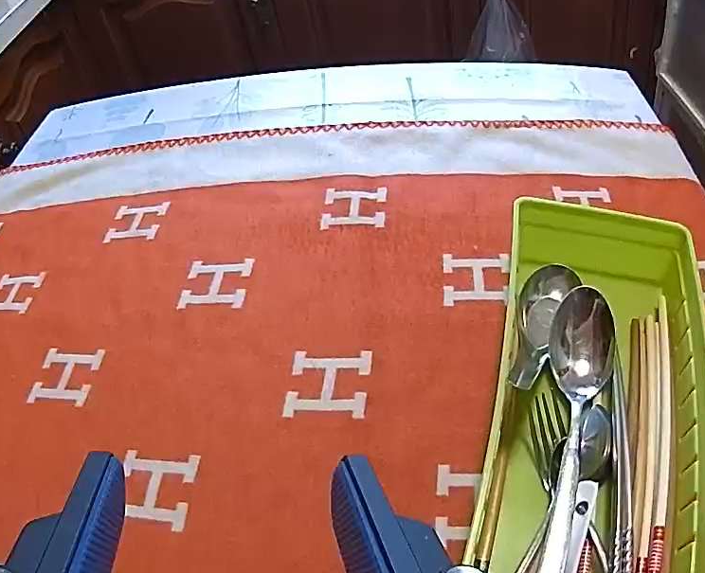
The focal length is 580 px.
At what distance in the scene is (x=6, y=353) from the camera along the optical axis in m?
0.360

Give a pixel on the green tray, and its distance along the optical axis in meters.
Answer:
[605,234], 0.344 meters

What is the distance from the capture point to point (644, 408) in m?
0.290

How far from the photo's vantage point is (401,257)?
0.387m

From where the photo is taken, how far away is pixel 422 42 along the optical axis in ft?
3.259

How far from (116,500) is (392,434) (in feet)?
0.708

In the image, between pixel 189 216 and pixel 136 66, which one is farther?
pixel 136 66

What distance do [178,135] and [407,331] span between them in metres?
0.316

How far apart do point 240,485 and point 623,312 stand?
0.252 meters

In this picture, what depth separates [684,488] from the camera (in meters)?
0.245

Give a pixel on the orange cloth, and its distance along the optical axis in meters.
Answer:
[202,342], 0.354 meters

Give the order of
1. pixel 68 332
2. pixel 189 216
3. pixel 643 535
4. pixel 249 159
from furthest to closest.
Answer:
pixel 249 159, pixel 189 216, pixel 68 332, pixel 643 535

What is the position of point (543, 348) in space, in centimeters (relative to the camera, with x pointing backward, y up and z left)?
(-30.7, -3.2, -10.6)

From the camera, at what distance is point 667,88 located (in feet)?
3.051

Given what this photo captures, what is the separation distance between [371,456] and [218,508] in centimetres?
8.5

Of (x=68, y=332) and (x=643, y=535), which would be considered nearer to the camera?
(x=643, y=535)

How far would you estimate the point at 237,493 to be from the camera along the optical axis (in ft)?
0.936

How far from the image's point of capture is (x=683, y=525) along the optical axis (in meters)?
0.233

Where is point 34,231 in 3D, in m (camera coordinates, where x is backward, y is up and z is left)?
(-0.452, 0.052, 0.274)
